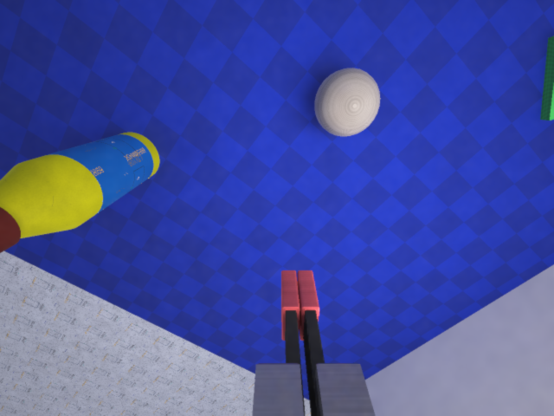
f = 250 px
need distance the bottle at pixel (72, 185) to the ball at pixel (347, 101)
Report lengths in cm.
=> Straight line: 20.8 centimeters.
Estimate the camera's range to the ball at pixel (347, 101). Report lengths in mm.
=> Around 198 millimeters.
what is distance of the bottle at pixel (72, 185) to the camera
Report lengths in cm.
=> Depth: 16.4 centimeters.
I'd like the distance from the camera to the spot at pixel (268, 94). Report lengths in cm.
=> Approximately 24.7 centimeters.
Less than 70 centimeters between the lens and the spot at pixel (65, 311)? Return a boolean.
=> false
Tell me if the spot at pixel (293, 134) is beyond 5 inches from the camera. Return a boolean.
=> true
